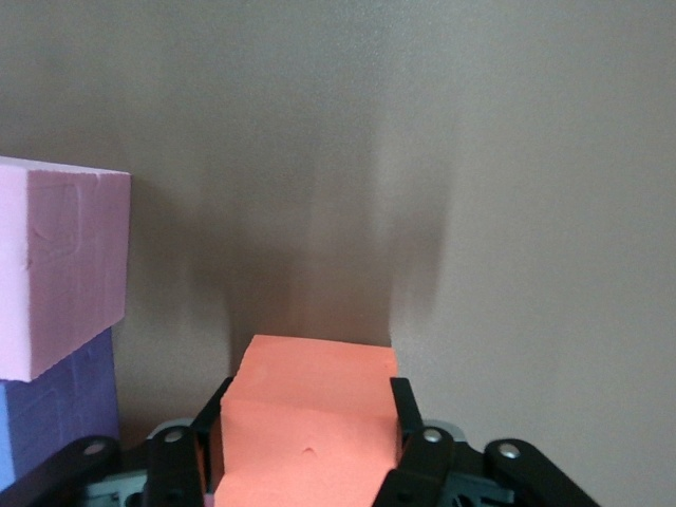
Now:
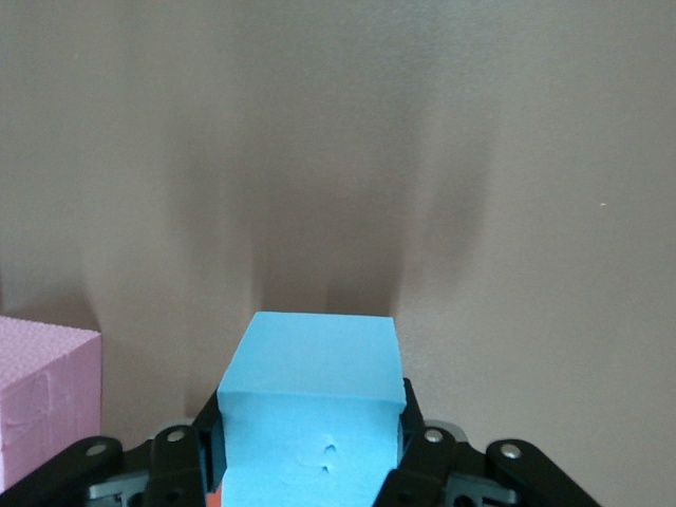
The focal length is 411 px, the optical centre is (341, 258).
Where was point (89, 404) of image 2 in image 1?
[116, 264]
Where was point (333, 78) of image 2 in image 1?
out of view
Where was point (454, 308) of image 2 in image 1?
[569, 129]
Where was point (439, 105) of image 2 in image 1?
out of view
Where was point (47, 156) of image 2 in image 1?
out of view
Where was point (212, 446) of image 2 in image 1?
on the gripper
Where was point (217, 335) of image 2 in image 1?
[285, 171]
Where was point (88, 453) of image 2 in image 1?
on the gripper
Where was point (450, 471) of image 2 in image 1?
on the gripper
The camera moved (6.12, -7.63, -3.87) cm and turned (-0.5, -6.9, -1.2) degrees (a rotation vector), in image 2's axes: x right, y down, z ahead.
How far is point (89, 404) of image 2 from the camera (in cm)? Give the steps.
Match in image 1: (116, 264)
Lens distortion: small
Without the rotation = (116, 264) rotated by (0.5, 6.9, 1.2) degrees = (177, 256)
Disparity in y = 256 - 404 = -148 px
Pixels from centre = 256 - 258 = -2 px
Depth = (focal length · move down - pixels from centre · move ahead) / disparity = (411 · (-7.63) - (-2) · (-3.87)) / (-148) = (-3135.93 - 7.74) / (-148) = -3143.67 / (-148) = 21.2 cm
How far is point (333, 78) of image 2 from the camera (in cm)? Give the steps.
Match in image 1: out of view, so can't triangulate
Estimated depth ≈ 17.8 cm
